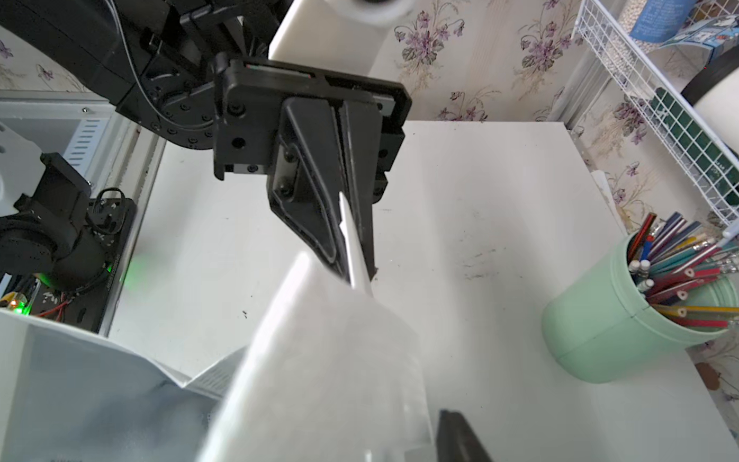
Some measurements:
**What's the camera depth reading for the point at column 585, row 361?**
Approximately 39.6 cm.

**Give the depth of the point at column 499, row 277 relative to the camera.**
Approximately 48.8 cm.

**Out of the point at column 665, row 321 and the point at column 326, row 413, which is closer in?**
The point at column 326, row 413.

**What's the 3D distance the point at column 665, row 321 to the point at column 366, row 20?**
Approximately 33.7 cm.

